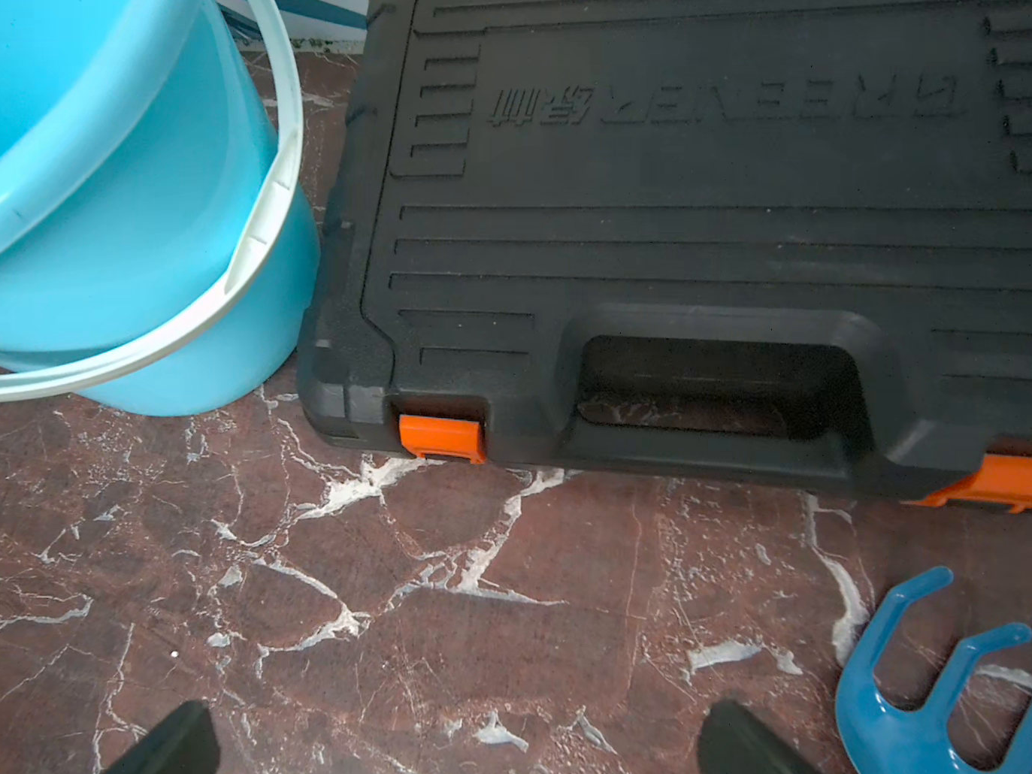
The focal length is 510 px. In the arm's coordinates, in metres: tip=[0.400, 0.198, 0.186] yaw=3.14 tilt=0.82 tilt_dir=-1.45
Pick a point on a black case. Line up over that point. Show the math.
Black case: pixel (836, 217)
Where the gripper would land: (502, 669)
Error right in the picture ~ 0.147 m
Error up in the picture ~ 0.168 m
Picture right, in the arm's axes = (cos(yaw), sin(yaw)) = (cos(3.14), sin(3.14)) = (-1.000, 0.002)
Picture up, in the arm's axes = (-sin(yaw), cos(yaw)) = (-0.002, -1.000)
Move = error right * picture right + error up * picture up = 0.147 * (-1.000, 0.002) + 0.168 * (-0.002, -1.000) = (-0.147, -0.168) m
Goal = tip + move = (0.400, 0.198) + (-0.147, -0.168) = (0.253, 0.030) m
Distance to move = sqrt((-0.147)**2 + (-0.168)**2) = 0.223 m
Lined up already (within 0.02 m)? 0.223 >= 0.02, so no
